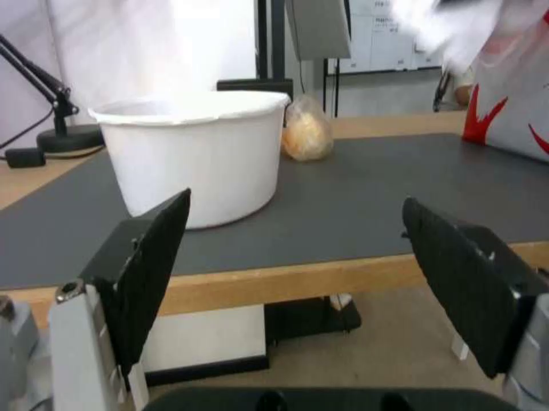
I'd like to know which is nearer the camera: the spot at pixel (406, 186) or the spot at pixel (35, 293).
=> The spot at pixel (35, 293).
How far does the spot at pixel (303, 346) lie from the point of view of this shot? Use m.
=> Roughly 1.275 m.
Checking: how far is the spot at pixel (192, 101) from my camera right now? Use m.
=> Roughly 0.441 m.
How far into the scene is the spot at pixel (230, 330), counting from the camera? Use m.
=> Roughly 1.105 m.
